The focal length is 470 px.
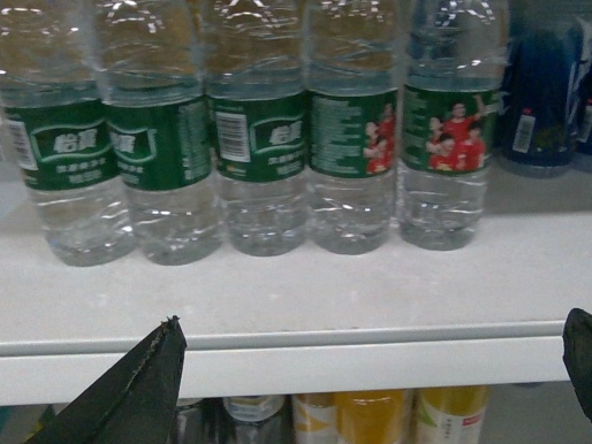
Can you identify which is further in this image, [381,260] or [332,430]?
[332,430]

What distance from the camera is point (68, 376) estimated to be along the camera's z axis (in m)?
0.269

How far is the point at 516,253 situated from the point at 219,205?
219mm

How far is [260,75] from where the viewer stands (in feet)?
0.924

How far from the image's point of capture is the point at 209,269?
331mm

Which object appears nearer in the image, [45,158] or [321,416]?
[45,158]

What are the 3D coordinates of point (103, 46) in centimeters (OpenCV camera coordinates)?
(-11.1, -10.1, 27.8)

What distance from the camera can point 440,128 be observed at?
293 millimetres

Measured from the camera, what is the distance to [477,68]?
10.92 inches

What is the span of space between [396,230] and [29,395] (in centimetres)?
26.4

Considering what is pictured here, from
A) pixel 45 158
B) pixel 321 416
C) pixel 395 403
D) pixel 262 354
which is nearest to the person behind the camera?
pixel 262 354

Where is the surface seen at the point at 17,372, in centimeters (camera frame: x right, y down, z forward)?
(-15.7, 8.5, 26.9)

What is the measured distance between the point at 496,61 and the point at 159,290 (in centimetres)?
26.1

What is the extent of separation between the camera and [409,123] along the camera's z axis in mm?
309

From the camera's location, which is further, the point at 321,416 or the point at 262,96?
the point at 321,416

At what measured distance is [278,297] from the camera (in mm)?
299

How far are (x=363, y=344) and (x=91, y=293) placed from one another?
18.1 centimetres

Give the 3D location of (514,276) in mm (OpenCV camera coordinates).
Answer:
(148, 37, 304)

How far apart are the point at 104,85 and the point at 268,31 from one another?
0.103m

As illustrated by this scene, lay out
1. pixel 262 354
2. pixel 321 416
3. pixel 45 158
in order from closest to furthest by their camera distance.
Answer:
1. pixel 262 354
2. pixel 45 158
3. pixel 321 416

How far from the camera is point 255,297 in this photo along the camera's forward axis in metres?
0.300

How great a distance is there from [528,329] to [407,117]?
15.5 cm

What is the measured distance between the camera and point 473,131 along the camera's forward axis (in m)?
0.291
